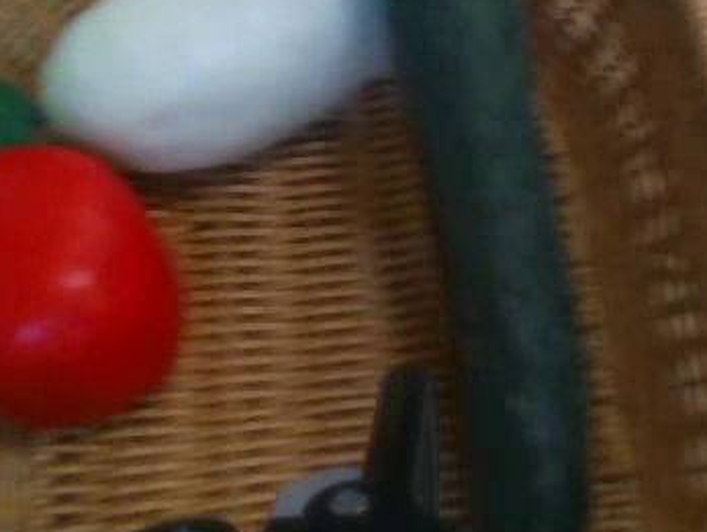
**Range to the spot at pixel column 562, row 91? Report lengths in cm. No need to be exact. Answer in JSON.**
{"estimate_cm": 37}

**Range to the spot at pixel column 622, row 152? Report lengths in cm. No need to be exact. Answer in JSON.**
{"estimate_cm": 35}

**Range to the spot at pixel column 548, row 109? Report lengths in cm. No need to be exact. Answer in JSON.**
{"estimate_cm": 38}

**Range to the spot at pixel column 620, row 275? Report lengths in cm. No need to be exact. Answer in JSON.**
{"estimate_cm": 35}

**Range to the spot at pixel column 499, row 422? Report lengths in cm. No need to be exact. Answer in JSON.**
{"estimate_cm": 32}

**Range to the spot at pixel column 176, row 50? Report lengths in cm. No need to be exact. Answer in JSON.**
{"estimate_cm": 36}

